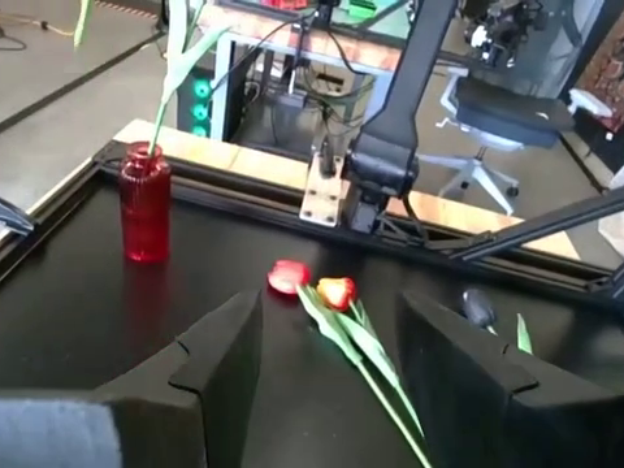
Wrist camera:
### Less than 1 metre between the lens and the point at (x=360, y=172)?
Yes

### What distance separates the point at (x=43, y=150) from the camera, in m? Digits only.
2.04

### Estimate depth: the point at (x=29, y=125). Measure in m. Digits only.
2.18

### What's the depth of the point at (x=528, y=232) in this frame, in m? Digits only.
0.54

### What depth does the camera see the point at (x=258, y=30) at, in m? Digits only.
1.42

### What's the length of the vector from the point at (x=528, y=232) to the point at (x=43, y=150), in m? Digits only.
2.24

